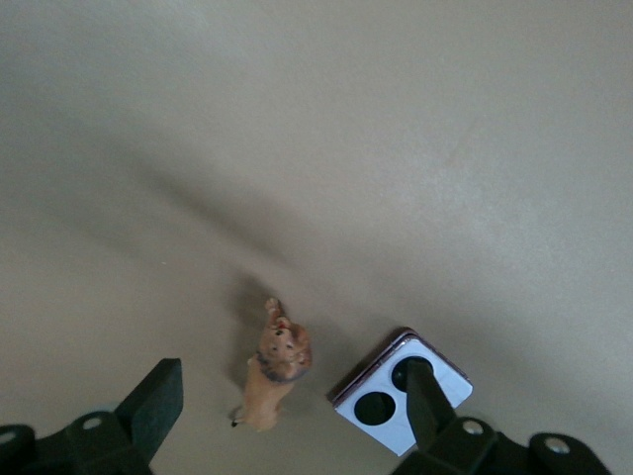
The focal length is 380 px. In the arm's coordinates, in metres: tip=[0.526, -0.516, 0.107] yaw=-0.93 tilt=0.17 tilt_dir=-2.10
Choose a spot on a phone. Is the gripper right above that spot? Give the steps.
Phone: at (381, 404)
Going straight down, the gripper lands at: (294, 328)
Error right in the image: about 0.061 m
Error up in the image: about -0.083 m
Image right, in the arm's axes = (cos(yaw), sin(yaw)) = (cos(-0.93), sin(-0.93)) = (0.598, -0.802)
Image up, in the arm's axes = (-sin(yaw), cos(yaw)) = (0.802, 0.598)
Move = error right * image right + error up * image up = 0.061 * (0.598, -0.802) + (-0.083) * (0.802, 0.598) = (-0.030, -0.099) m
Target = tip + move = (0.526, -0.516) + (-0.030, -0.099) = (0.496, -0.615) m
Length of the move = sqrt((-0.030)^2 + (-0.099)^2) = 0.103 m
Lined up (within 0.02 m)? 0.103 >= 0.02, so no
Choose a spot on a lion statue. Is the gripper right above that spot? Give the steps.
Lion statue: at (275, 371)
Going straight down, the gripper lands at: (294, 328)
Error right in the image: about -0.012 m
Error up in the image: about -0.022 m
Image right, in the arm's axes = (cos(yaw), sin(yaw)) = (cos(-0.93), sin(-0.93)) = (0.598, -0.802)
Image up, in the arm's axes = (-sin(yaw), cos(yaw)) = (0.802, 0.598)
Move = error right * image right + error up * image up = -0.012 * (0.598, -0.802) + (-0.022) * (0.802, 0.598) = (-0.025, -0.004) m
Target = tip + move = (0.526, -0.516) + (-0.025, -0.004) = (0.501, -0.520) m
Length of the move = sqrt((-0.025)^2 + (-0.004)^2) = 0.025 m
Lined up (within 0.02 m)? 0.025 >= 0.02, so no
